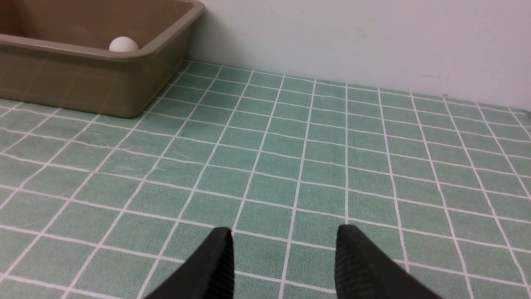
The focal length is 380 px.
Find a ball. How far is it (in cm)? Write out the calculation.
Pixel: (122, 44)
Edge pixels: (110, 44), (136, 44)
Apparent span = 136 - 110 = 26 px
Real span ≈ 3.4 cm
Distance from the camera = focal length × real span / apparent span = 380 × 3.4 / 26 = 49.7 cm
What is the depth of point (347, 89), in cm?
56.2
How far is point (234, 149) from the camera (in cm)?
40.9
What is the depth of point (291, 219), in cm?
33.3
